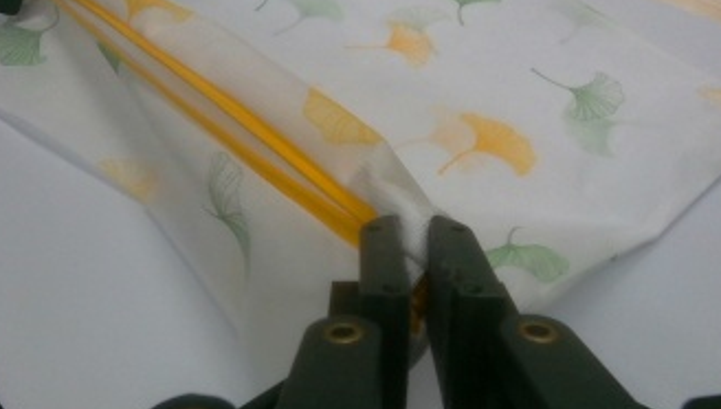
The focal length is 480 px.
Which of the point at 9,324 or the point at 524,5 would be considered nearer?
the point at 9,324

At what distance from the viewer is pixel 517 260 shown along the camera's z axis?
23.1 centimetres

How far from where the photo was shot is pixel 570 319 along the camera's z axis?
0.22m

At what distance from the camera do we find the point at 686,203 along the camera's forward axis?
260 millimetres

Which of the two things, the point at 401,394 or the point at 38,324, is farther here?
the point at 38,324

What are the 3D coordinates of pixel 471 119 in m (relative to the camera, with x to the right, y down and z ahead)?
(0.067, -0.051, 0.291)

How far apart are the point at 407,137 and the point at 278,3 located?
6.37 inches

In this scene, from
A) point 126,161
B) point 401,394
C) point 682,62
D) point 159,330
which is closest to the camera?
point 401,394

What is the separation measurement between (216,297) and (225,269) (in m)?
0.01

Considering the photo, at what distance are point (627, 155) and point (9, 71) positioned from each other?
1.245 ft

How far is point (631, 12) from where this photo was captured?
37.4cm

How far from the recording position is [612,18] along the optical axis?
14.41 inches

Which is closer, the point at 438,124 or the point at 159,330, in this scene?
the point at 159,330

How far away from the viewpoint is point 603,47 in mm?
343

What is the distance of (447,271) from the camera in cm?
8.7

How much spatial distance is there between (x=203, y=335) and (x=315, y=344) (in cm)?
15.0

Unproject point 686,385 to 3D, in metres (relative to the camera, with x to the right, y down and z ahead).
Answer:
(0.142, 0.079, 0.202)

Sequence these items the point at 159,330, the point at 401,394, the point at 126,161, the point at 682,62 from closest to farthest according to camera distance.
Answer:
the point at 401,394
the point at 159,330
the point at 126,161
the point at 682,62

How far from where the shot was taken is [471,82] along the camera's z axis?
314 mm

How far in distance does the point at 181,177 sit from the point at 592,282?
0.680 ft

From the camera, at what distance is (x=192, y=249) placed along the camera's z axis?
0.22 metres

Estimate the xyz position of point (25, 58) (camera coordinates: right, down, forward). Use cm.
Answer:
(-21.3, -9.3, 30.7)

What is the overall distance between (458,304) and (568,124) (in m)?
0.25
